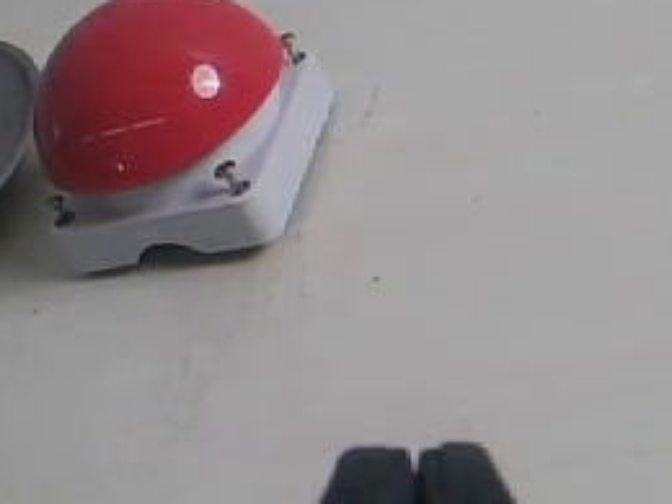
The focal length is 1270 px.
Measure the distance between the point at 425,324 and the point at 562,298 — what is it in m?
0.042

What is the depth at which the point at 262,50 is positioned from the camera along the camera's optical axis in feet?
1.428

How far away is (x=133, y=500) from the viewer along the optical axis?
0.378 meters

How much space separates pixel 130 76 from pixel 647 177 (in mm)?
168

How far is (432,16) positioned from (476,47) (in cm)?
3.5

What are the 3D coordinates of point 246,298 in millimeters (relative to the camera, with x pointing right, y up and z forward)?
(-29, -15, 422)

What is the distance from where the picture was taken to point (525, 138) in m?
0.420

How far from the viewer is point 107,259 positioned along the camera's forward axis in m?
0.453

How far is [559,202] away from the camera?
39.2 centimetres

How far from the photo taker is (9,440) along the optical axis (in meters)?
0.420

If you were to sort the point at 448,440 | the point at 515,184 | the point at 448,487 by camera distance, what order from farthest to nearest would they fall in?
the point at 515,184, the point at 448,440, the point at 448,487

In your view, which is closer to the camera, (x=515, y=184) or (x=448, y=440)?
(x=448, y=440)

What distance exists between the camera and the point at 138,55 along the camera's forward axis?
16.47 inches

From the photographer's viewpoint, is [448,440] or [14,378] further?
[14,378]

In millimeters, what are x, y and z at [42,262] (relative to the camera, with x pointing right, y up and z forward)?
(-109, -4, 484)

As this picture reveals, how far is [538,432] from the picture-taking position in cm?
33.5

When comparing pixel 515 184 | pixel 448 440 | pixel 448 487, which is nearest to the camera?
pixel 448 487

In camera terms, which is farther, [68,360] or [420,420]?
[68,360]

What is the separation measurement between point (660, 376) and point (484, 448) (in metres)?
0.050

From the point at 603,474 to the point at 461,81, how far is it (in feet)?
0.604

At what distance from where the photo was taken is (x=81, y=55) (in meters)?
0.431

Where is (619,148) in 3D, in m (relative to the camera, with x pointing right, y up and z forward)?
(0.090, 0.033, 0.399)

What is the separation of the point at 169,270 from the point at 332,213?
2.41 inches
